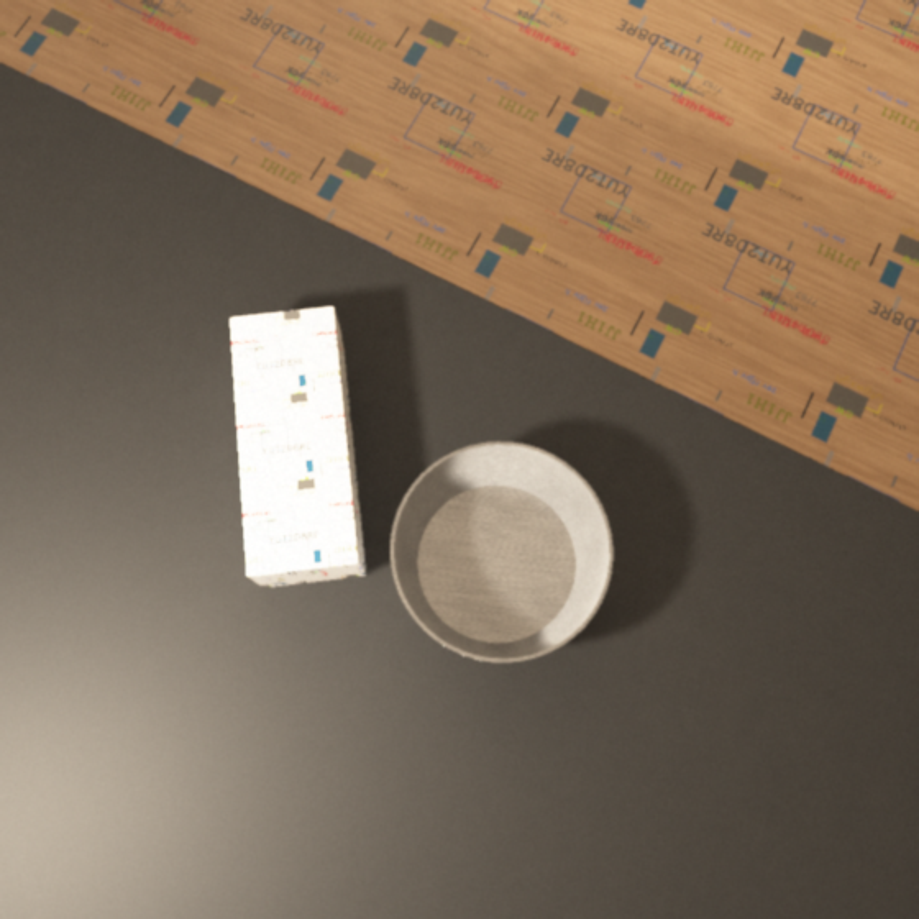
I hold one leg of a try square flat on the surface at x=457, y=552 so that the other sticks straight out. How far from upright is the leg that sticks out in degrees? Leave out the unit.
0

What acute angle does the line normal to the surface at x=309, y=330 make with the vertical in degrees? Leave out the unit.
0

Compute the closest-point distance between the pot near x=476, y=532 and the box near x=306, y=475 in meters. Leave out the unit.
0.02

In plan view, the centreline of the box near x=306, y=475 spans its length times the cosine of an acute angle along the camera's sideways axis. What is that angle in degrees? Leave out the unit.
83

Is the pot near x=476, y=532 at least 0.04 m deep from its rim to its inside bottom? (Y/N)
Y

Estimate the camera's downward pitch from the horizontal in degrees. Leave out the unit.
75

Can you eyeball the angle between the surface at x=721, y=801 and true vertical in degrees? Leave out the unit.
90

